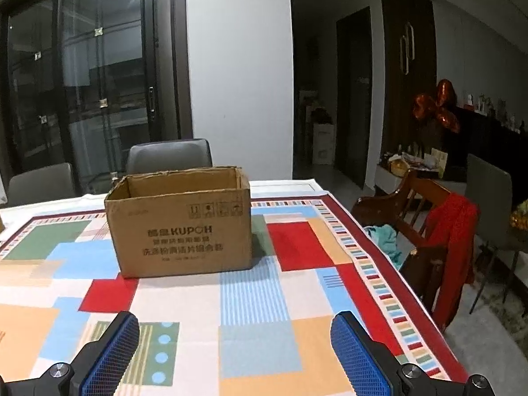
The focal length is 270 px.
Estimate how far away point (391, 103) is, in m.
2.07
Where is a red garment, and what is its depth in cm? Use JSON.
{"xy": [451, 223], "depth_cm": 57.9}
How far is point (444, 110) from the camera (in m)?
1.86
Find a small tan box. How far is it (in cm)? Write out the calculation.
Position in the image: (172, 221)
Opposite edges: (109, 228), (250, 216)
Apparent size = √((250 - 109)² + (228 - 216)²) = 142 px
True size ≈ 22.9 cm
Distance from the camera = focal length × true size / apparent size = 270 × 22.9 / 142 = 43.5 cm
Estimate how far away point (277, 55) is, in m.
1.30
